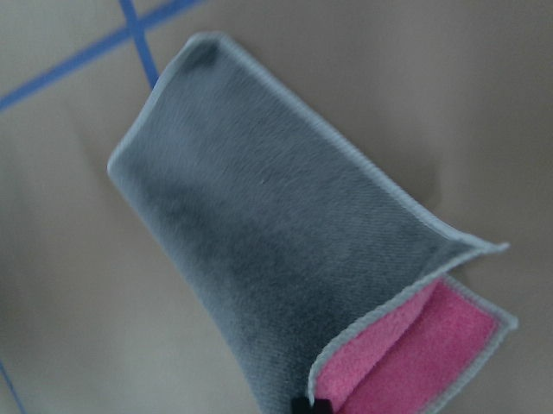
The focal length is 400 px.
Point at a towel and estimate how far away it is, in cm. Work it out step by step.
Location: (315, 265)
Endpoints: (125, 134), (460, 386)
Size in the image = sqrt((460 - 125)^2 + (386 - 134)^2) = 419 px
Actual size ≈ 26.0 cm
Distance from the camera = focal length * actual size / size in the image = 400 * 26.0 / 419 = 24.8 cm
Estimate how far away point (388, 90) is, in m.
0.199
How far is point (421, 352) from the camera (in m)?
0.211
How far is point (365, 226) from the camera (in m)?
0.226
